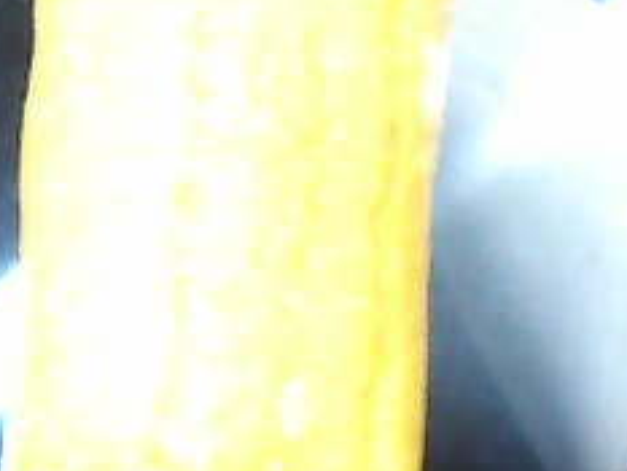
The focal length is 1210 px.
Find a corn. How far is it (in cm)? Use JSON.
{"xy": [230, 275], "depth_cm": 9.8}
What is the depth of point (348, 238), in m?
0.10
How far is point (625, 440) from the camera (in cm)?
17.9
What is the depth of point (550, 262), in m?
0.18
